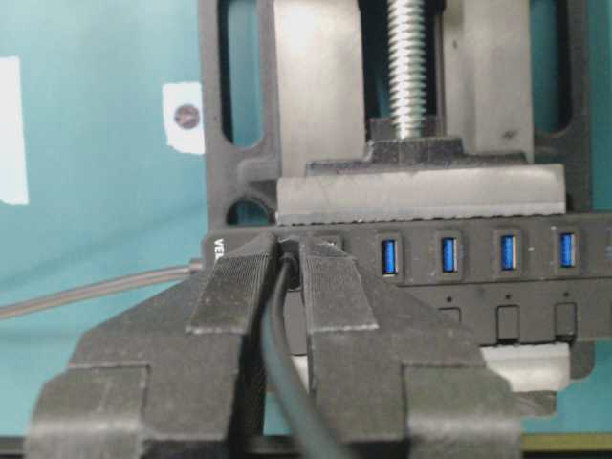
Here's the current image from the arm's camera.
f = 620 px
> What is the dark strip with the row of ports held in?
a metal vise
> How far apart are the black vise seen at (316, 115) and the point at (571, 216) in real space, point to point?
0.10 metres
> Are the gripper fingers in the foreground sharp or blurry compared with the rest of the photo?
somewhat blurry
> Between the fixed hub seen at (478, 257) and the point at (260, 149), how much farther out is the latter?
0.04 metres
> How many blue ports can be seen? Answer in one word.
Four
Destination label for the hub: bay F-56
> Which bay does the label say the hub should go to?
bay F-56
